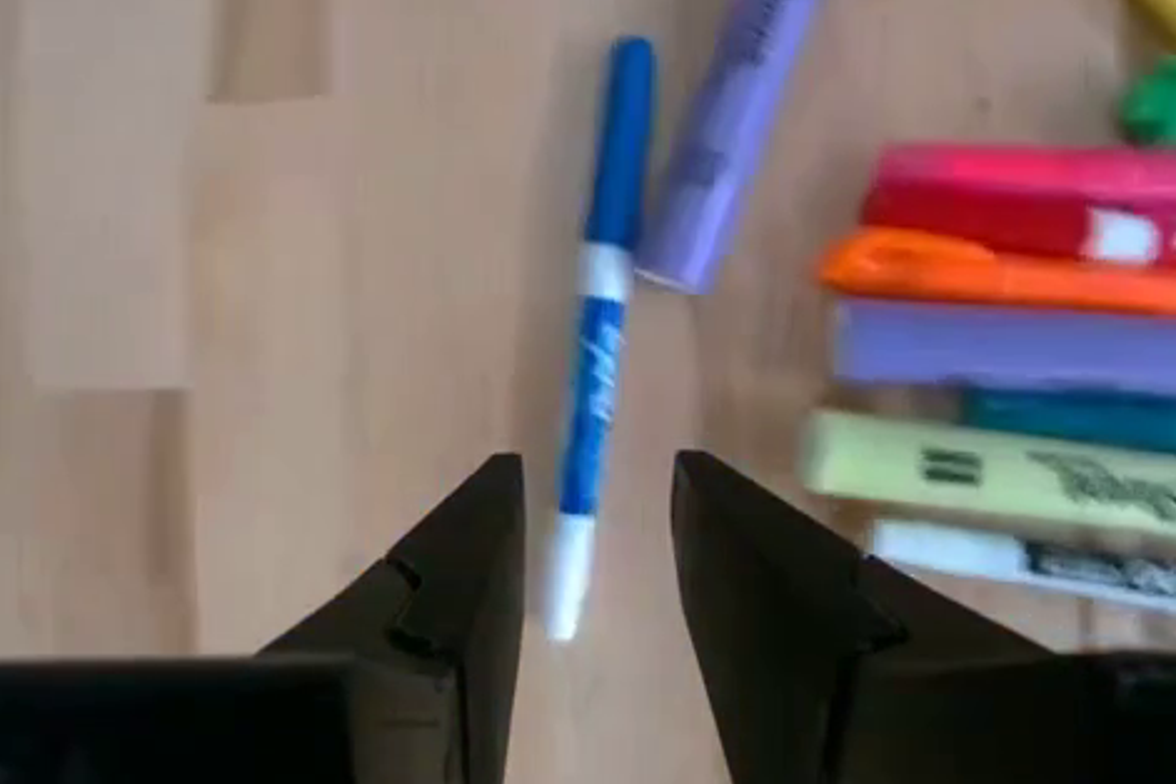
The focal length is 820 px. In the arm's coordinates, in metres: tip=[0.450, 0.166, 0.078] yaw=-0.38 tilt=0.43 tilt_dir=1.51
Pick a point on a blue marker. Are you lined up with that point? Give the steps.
Blue marker: at (595, 323)
Spot straight below the gripper: (625, 445)
Offset right in the picture ≈ -0.007 m
Offset up in the picture ≈ 0.027 m
Picture right, in the arm's axes = (cos(yaw), sin(yaw)) = (cos(-0.38), sin(-0.38)) = (0.929, -0.371)
Picture up, in the arm's axes = (-sin(yaw), cos(yaw)) = (0.371, 0.929)
Move = offset right * picture right + offset up * picture up = -0.007 * (0.929, -0.371) + 0.027 * (0.371, 0.929) = (0.004, 0.028) m
Target = tip + move = (0.450, 0.166) + (0.004, 0.028) = (0.454, 0.194) m
Length of the move = sqrt(0.004^2 + 0.028^2) = 0.028 m
Lined up (within 0.02 m)? 0.028 >= 0.02, so no
